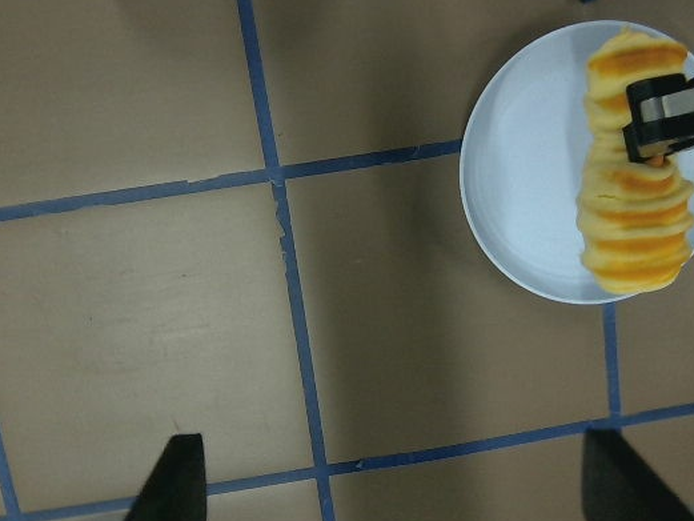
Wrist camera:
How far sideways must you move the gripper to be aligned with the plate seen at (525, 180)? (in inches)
right 4.8 inches

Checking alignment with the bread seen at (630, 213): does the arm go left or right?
right

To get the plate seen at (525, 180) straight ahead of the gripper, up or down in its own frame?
up

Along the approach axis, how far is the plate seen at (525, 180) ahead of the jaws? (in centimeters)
about 30.7 centimeters

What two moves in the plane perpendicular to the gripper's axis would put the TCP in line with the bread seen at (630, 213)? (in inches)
right 6.0 inches, up 1.6 inches

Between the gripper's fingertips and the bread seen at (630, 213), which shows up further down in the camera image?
the gripper's fingertips

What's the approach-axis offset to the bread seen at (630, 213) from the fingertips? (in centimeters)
about 20.3 centimeters

